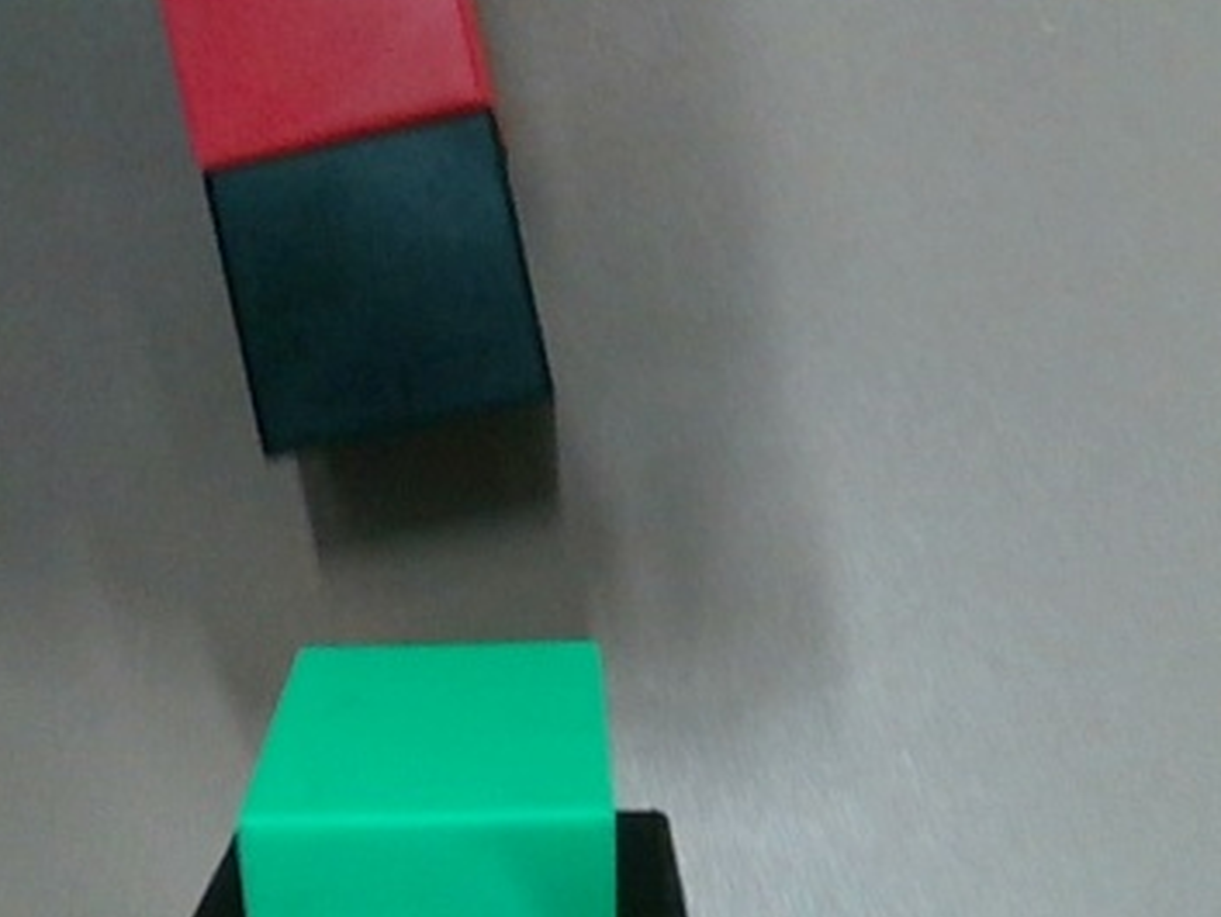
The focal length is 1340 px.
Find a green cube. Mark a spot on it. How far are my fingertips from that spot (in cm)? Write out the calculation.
Where the fingertips would meet: at (452, 884), depth ~ 16.4 cm
Green cube: at (430, 821), depth ~ 12.1 cm
Ahead = object depth - fingertip depth = 12.1 - 16.4 = -4.3 cm
Right of the fingertips ~ 0.1 cm
Down from the fingertips ~ -2.1 cm
Straight-line distance = sqrt(ahead**2 + right**2 + down**2) = sqrt((-4.3)**2 + 0.1**2 + (-2.1)**2) = 4.8 cm
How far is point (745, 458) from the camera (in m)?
0.188
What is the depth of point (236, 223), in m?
0.150
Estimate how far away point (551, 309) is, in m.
0.188
